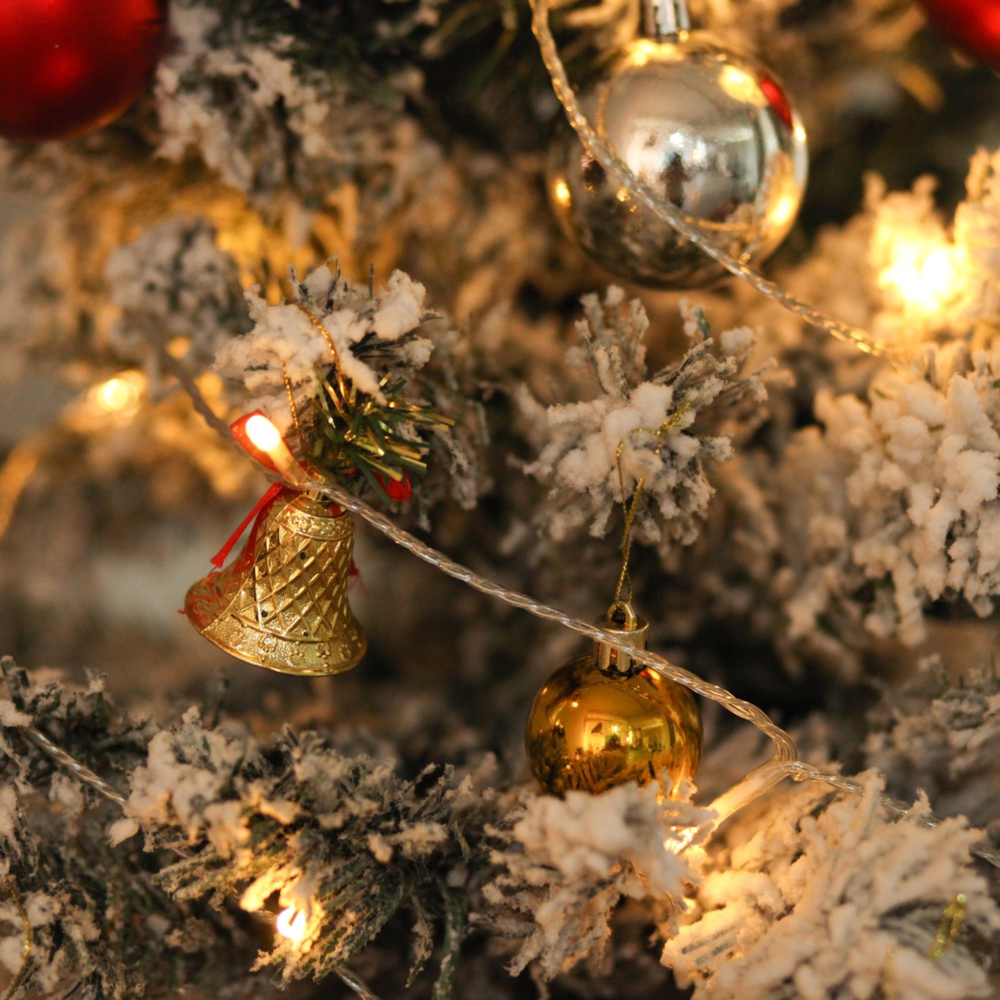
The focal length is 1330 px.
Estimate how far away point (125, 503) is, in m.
0.39
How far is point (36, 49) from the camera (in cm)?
27.3
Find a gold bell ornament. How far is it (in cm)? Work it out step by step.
Pixel: (282, 576)
Endpoints: (262, 414), (288, 672)
Size in pixels = sqrt((288 - 262)^2 + (672 - 414)^2) = 259 px
Real size ≈ 5.3 cm
Distance from the camera = focal length * real size / size in pixels = 1330 * 5.3 / 259 = 27.2 cm
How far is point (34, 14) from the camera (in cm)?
27.0
